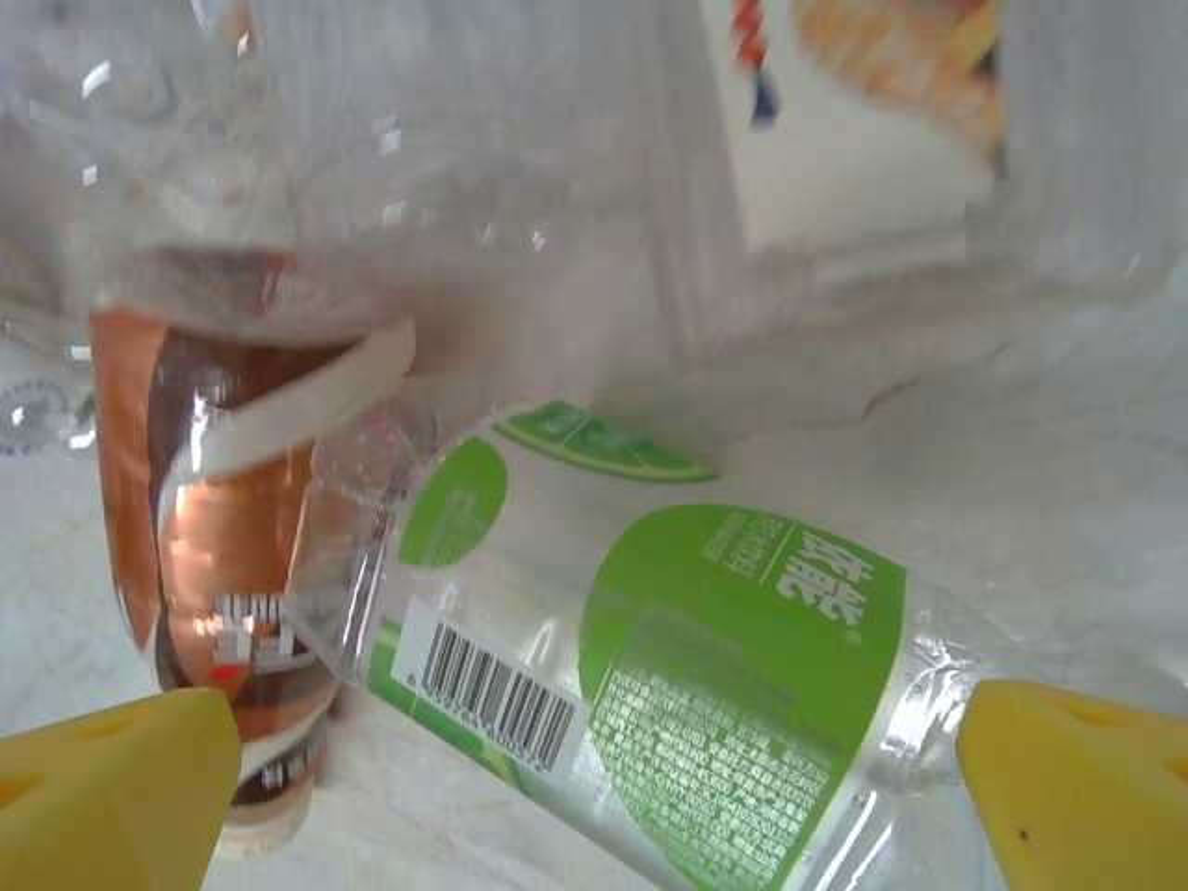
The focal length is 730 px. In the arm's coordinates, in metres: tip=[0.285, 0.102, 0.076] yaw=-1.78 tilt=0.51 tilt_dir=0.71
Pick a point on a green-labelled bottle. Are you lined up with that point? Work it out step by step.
Green-labelled bottle: pixel (706, 687)
Spot straight below the gripper: (608, 709)
Error right in the picture ~ 0.012 m
Error up in the picture ~ 0.005 m
Picture right, in the arm's axes = (cos(yaw), sin(yaw)) = (cos(-1.78), sin(-1.78)) = (-0.208, -0.978)
Picture up, in the arm's axes = (-sin(yaw), cos(yaw)) = (0.978, -0.208)
Move = error right * picture right + error up * picture up = 0.012 * (-0.208, -0.978) + 0.005 * (0.978, -0.208) = (0.002, -0.013) m
Target = tip + move = (0.285, 0.102) + (0.002, -0.013) = (0.287, 0.089) m
Length of the move = sqrt(0.002**2 + (-0.013)**2) = 0.013 m
Lined up (within 0.02 m)? 0.013 < 0.02, so yes
